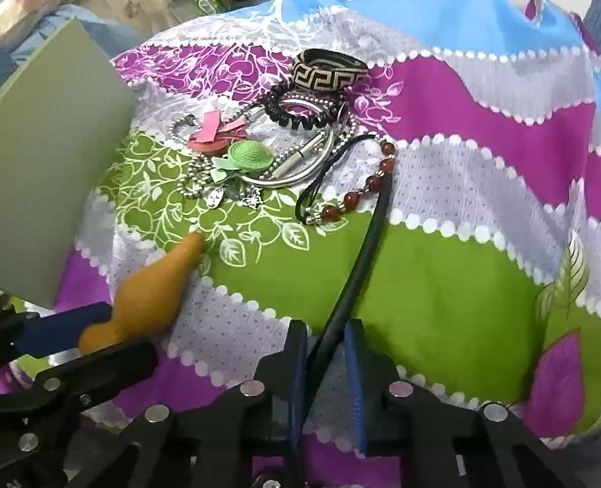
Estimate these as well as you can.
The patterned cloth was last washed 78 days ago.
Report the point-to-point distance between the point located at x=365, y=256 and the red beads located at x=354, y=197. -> They're about 0.031 m apart.
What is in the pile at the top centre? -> Bracelets and other jewellery
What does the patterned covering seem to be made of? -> It seems to be made of fabric.
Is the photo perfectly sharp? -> No, it looks a little soft and grainy.
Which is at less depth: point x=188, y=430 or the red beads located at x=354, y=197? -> Point x=188, y=430 is nearer.
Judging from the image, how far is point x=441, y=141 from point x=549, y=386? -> Estimated: 0.124 m.
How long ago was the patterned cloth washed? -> It was last washed 78 days ago.
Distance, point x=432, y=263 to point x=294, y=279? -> It comes to 0.059 m.
